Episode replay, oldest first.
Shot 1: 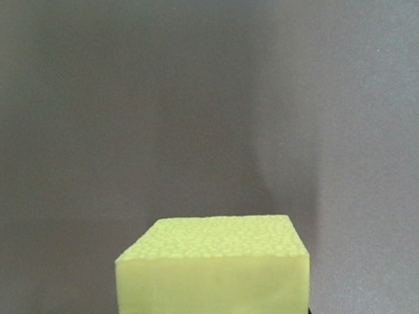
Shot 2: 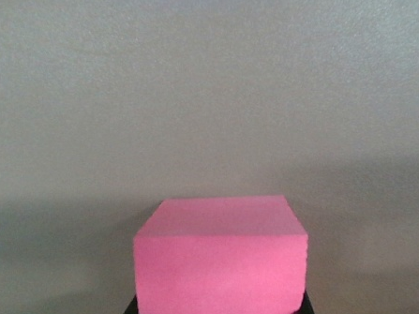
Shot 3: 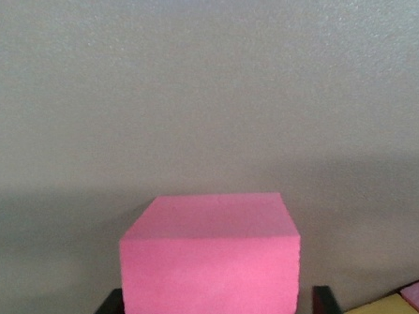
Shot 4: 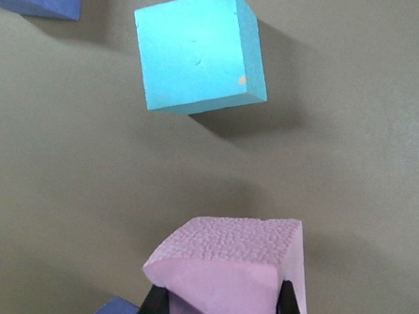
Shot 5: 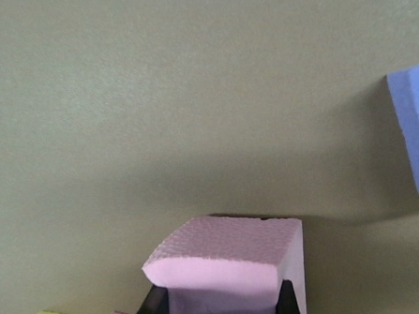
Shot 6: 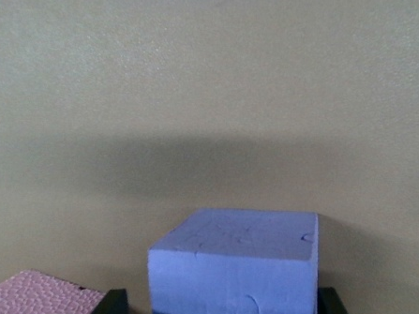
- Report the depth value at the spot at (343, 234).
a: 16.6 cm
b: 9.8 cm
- a
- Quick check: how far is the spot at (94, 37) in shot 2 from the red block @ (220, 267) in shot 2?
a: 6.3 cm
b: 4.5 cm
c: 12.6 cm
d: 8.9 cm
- c
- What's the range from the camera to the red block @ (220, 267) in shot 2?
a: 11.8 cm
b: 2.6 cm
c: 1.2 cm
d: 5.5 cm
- a
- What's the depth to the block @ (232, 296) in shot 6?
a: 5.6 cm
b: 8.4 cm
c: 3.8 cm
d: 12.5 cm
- d
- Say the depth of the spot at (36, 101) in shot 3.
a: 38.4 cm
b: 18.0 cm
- b
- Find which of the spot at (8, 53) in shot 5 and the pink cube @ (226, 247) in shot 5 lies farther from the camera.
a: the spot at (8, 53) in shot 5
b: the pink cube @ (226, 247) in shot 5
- a
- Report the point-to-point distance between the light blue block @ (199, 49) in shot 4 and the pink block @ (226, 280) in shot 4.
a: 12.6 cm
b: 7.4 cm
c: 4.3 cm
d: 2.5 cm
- a
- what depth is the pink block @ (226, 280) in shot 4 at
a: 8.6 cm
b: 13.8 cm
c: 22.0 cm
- b
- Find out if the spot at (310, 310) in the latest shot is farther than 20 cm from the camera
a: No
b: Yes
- a
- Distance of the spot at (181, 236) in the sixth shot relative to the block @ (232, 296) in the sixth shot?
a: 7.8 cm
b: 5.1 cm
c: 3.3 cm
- c
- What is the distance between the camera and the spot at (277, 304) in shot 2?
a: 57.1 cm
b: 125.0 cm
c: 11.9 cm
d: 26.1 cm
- c
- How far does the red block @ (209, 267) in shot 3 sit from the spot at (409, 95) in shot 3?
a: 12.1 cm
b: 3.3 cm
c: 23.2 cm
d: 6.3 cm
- a
